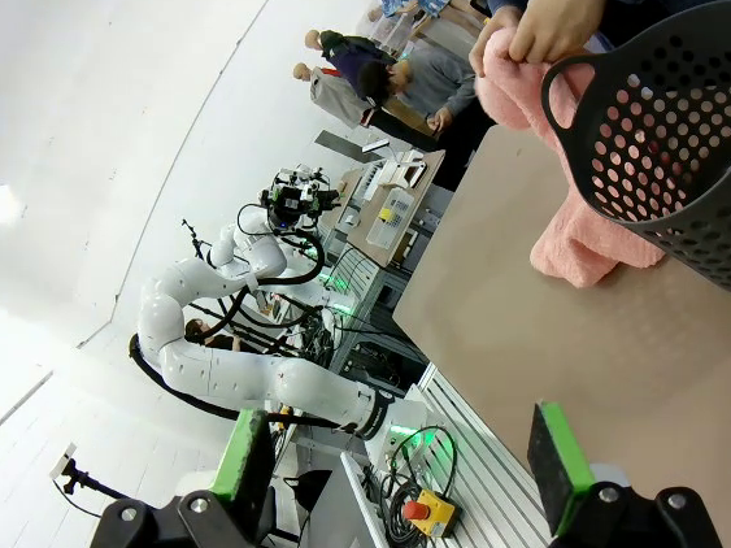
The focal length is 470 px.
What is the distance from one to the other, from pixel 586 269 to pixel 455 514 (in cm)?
57.2

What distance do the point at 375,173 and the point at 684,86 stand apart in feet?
7.48

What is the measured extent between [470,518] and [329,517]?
1.951ft

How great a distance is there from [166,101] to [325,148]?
1396 millimetres

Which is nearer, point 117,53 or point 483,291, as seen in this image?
point 483,291

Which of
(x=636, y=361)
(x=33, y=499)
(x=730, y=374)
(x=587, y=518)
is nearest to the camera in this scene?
(x=587, y=518)

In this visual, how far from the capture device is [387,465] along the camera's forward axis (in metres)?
1.07

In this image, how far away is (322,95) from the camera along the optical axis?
285.6 centimetres

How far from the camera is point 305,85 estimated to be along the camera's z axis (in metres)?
3.64

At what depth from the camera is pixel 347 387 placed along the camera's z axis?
1060 mm

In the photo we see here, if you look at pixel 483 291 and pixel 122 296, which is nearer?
pixel 483 291

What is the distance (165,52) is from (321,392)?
3.48 m

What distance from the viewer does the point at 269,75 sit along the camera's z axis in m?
3.57

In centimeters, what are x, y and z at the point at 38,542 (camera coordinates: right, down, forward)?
(-139.4, 110.3, 139.0)

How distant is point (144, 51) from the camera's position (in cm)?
328.6

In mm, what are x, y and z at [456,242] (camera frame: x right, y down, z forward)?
(216, -77, 1105)

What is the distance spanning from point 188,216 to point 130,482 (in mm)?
2263

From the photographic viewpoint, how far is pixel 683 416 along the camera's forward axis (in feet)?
1.25

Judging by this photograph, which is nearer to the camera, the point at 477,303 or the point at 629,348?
the point at 629,348

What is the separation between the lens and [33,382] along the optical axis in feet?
8.31

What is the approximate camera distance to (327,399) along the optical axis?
1.02 meters

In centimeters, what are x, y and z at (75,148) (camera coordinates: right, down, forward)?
(-246.2, -107.8, 337.0)

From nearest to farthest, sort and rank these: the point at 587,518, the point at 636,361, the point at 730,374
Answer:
the point at 587,518
the point at 730,374
the point at 636,361
